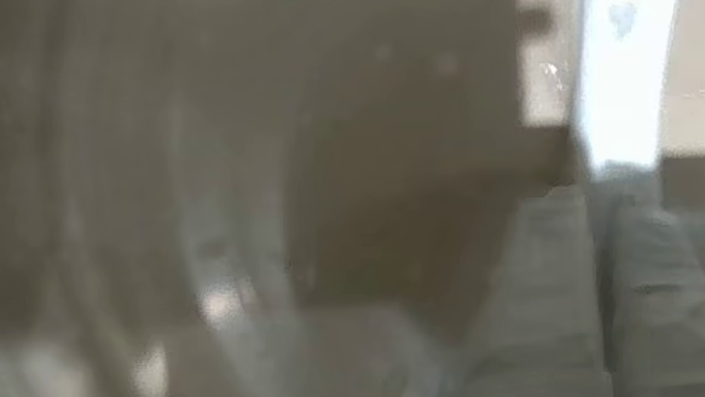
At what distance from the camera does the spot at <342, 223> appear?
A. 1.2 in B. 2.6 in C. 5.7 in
C.

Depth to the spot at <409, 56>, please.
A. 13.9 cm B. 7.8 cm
A.

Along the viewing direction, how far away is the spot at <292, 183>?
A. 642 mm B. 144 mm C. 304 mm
B.

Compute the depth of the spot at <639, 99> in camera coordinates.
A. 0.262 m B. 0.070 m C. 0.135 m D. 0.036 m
C.

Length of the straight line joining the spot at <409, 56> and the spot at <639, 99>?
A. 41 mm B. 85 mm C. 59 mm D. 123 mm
A.

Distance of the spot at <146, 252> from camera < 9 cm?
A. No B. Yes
A.

